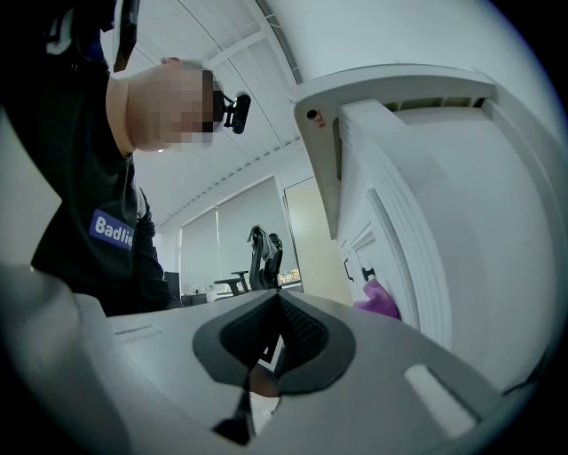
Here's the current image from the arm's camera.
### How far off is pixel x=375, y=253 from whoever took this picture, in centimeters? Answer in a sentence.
From the lens, pixel x=375, y=253 is about 19.1 cm away.

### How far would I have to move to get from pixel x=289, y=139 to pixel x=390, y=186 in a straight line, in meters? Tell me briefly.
Straight-line distance, pixel x=289, y=139 to pixel x=390, y=186: 2.855 m.

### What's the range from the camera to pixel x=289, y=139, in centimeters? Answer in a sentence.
The estimated depth of pixel x=289, y=139 from the camera is 242.3 cm.

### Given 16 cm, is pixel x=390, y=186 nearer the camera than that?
yes

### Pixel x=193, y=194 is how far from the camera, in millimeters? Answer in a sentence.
Pixel x=193, y=194 has a depth from the camera of 3088 mm.

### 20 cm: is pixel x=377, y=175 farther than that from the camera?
no

